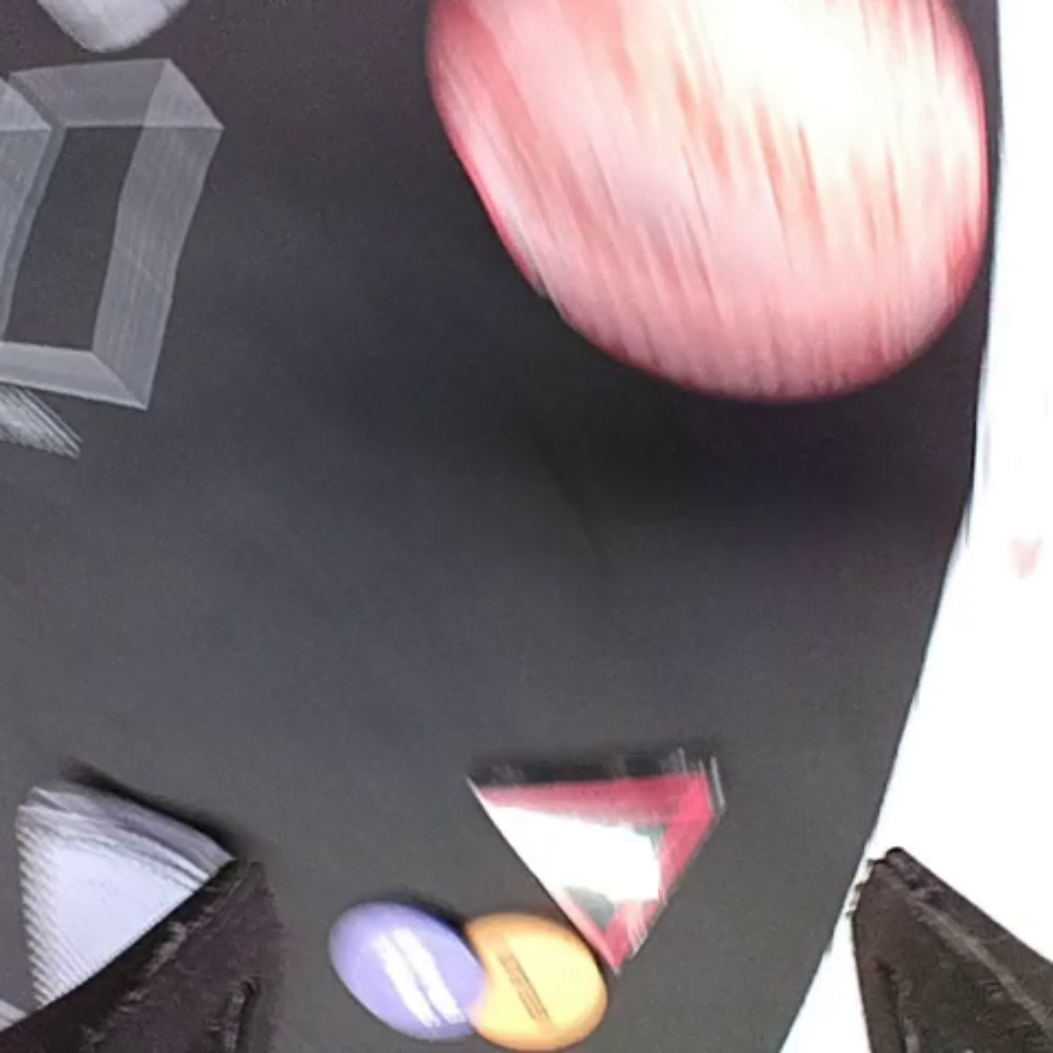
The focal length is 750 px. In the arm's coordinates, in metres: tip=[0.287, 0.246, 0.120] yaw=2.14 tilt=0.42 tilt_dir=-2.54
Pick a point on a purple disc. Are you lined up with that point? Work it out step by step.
Purple disc: pixel (404, 964)
Spot straight below the gripper: (569, 705)
Offset right in the image ≈ -0.052 m
Offset up in the image ≈ -0.085 m
Image right, in the arm's axes = (cos(yaw), sin(yaw)) = (cos(2.14), sin(2.14)) = (-0.539, 0.842)
Image up, in the arm's axes = (-sin(yaw), cos(yaw)) = (-0.842, -0.539)
Move = offset right × image right + offset up × image up = -0.052 × (-0.539, 0.842) + (-0.085) × (-0.842, -0.539) = (0.100, 0.002) m
Goal = tip + move = (0.287, 0.246) + (0.100, 0.002) = (0.387, 0.248) m
Length of the move = √(0.100² + 0.002²) = 0.100 m
Lined up (within 0.02 m)? 0.100 ≥ 0.02, so no
